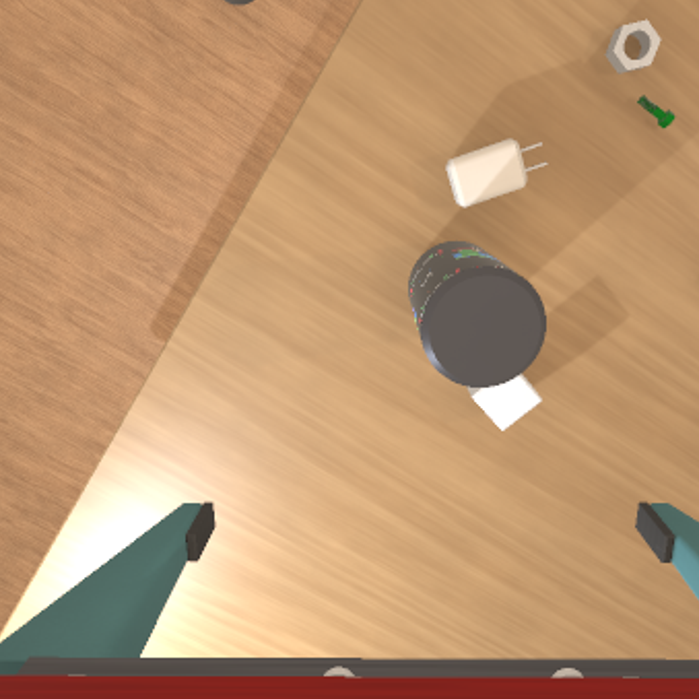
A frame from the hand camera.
Looking down the gripper's axis, the fingertips are behind the nut by 273 mm.
The gripper's remaining advance to be level with the cube is 249 mm.
Relative to the gripper, the charger near (487, 172) is on the right.
Seen from the camera, the can lies at a depth of 297 mm.
In the camera picture, the vertical way to aim at the nut is up.
To bring the fingertips to the bolt, the gripper must move 166 mm right, 127 mm up and 275 mm forward.
